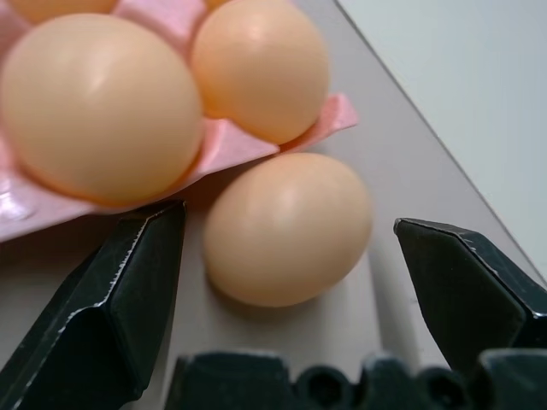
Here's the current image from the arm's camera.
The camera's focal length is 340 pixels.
[INFO] estimated depth of the point at (174, 124): 7 centimeters
[INFO] closer: the point at (491, 306) or the point at (314, 131): the point at (491, 306)
[INFO] estimated depth of the point at (331, 331): 10 centimeters
[INFO] the point at (140, 66) distance from lens: 6 centimeters
[INFO] the point at (331, 331) to the point at (174, 124) dist: 7 centimeters
[INFO] estimated depth of the point at (459, 341): 7 centimeters
[INFO] 3D distance between the point at (314, 131) and the point at (491, 306): 7 centimeters
